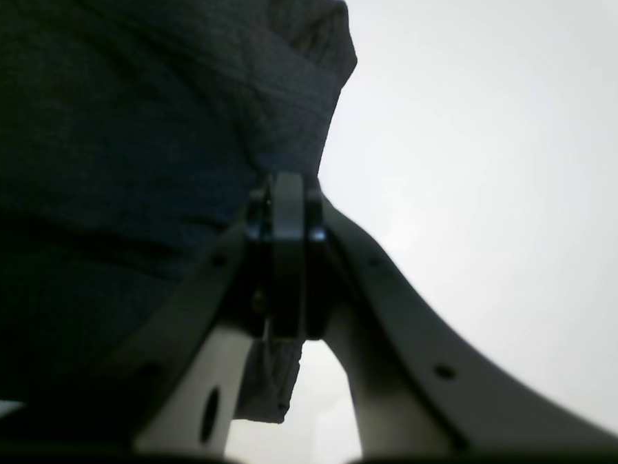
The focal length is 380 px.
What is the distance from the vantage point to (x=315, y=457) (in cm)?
23.0

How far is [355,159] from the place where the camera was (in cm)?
21.1

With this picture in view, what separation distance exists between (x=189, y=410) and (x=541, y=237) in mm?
238

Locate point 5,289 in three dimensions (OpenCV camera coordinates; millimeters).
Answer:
(-154, 29, 183)

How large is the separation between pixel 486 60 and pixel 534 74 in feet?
0.102

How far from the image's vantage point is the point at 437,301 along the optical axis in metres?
0.228

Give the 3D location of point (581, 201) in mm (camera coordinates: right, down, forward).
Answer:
(165, -18, 235)

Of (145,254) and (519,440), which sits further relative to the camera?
(145,254)

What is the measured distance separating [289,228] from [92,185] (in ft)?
0.483

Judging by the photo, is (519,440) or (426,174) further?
(426,174)

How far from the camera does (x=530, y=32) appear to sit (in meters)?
0.220

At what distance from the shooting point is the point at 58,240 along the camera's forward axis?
0.183 m

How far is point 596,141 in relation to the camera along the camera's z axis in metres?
0.233

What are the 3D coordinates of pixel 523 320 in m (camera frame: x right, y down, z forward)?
(0.133, 0.055, 0.239)

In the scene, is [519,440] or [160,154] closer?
[519,440]

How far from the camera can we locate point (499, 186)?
22.6cm

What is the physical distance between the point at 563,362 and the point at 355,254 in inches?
9.27

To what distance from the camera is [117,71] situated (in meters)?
0.188

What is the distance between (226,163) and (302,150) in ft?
0.134

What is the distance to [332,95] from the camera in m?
0.203

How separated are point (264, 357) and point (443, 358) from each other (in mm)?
167
